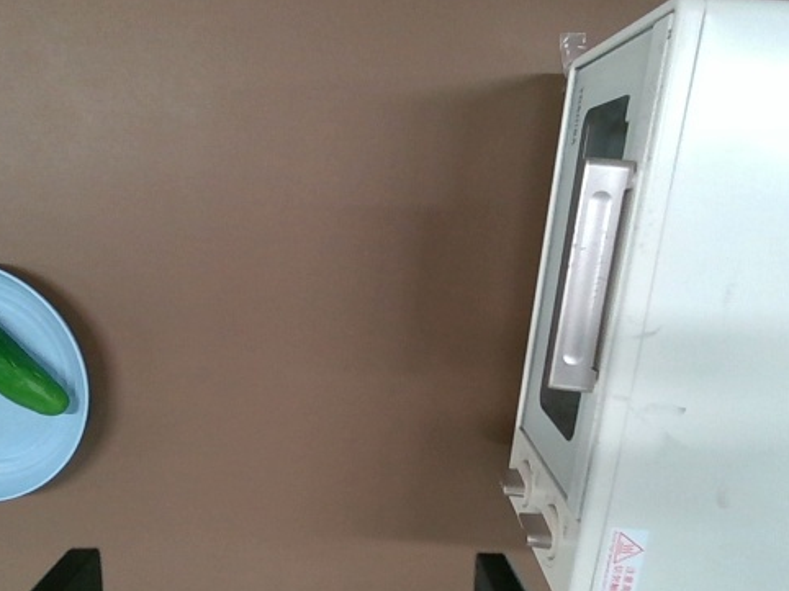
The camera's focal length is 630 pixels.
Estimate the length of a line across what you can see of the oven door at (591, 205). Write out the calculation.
Physical size ~ 28.4 cm
Endpoints: (543, 463), (622, 43)
Apparent size = sqrt((622 - 543)**2 + (463 - 43)**2) = 427 px
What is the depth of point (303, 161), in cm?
52.9
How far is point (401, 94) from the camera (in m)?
0.516
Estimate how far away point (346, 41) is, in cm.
50.8
